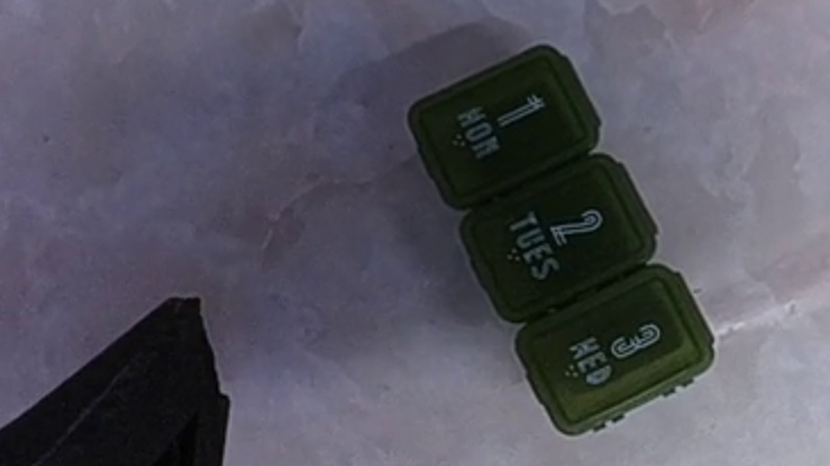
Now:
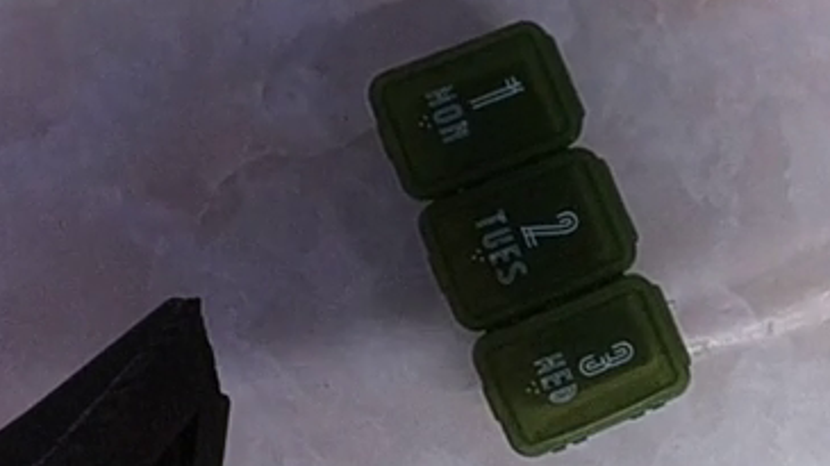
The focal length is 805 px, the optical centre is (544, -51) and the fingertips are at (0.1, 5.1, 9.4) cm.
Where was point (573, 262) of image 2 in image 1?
[600, 255]
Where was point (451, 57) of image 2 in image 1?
[478, 82]
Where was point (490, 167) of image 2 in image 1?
[519, 176]
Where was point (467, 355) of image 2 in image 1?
[510, 346]
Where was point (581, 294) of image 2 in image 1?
[608, 284]
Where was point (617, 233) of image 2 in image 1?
[637, 227]
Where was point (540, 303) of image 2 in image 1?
[572, 294]
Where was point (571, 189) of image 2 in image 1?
[595, 191]
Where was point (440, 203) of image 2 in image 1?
[477, 211]
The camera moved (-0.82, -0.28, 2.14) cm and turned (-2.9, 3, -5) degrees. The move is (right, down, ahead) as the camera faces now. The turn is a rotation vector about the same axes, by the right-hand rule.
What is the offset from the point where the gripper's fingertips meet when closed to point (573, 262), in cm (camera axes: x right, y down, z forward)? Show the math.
In image 1: (600, 255)
Lens distortion: large, but it has little effect on this depth
Corrected for the turn = (600, 255) rotated by (2.9, -3, 5) degrees = (533, 211)
Shift in y = 211 - 262 = -51 px
Pixels from centre = 211 - (-51) = 262 px
Depth = (focal length * move down - pixels from centre * move ahead) / shift = (805 * (-0.28) - 262 * 2.14) / (-51) = (-225.4 - 560.68) / (-51) = -786.08 / (-51) = 15.4 cm
Right of the camera ≈ 0.6 cm
Down from the camera ≈ 6.3 cm
From the fingertips = (right, down, depth) - fingertips = (0.6, 6.3, 15.4) - (0.1, 5.1, 9.4) = (0.5, 1.2, 6.0) cm
Between the fingers? no
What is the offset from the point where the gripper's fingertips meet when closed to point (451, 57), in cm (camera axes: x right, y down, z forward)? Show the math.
In image 1: (478, 82)
Lens distortion: small
Corrected for the turn = (478, 82) rotated by (2.9, -3, 5) degrees = (426, 33)
Shift in x = 426 - 451 = -25 px
Pixels from centre = 426 - 544 = -118 px
Depth = (focal length * move right - pixels from centre * move ahead) / shift = (805 * (-0.82) - (-118) * 2.14) / (-25) = (-660.1 - (-252.52)) / (-25) = -407.58 / (-25) = 16.3 cm
Right of the camera = (x - centre x) * depth / focal length = (451 - 544) * 16.3 / 805 = -1.9 cm
Down from the camera = (y - centre y) * depth / focal length = (57 - (-51)) * 16.3 / 805 = 2.2 cm
From the fingertips = (right, down, depth) - fingertips = (-1.9, 2.2, 16.3) - (0.1, 5.1, 9.4) = (-2.0, -2.9, 6.9) cm
Between the fingers? no
